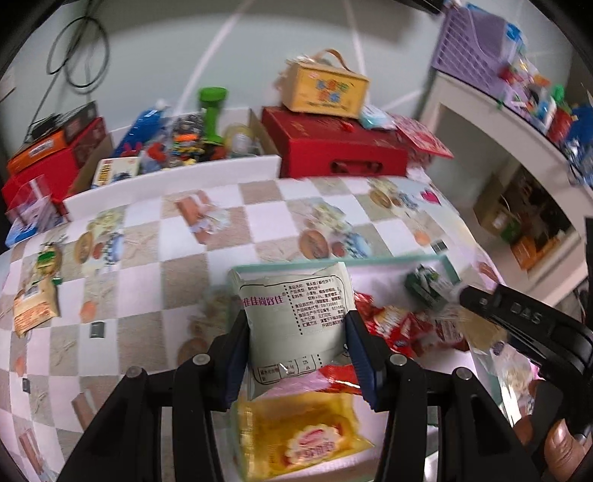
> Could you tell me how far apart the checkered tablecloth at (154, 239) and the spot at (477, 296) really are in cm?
36 cm.
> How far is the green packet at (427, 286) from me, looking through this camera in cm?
24 cm.
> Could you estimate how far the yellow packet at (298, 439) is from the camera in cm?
12 cm.
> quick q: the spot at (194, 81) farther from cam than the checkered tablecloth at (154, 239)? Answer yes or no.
Yes.
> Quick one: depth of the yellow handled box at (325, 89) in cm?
50 cm.
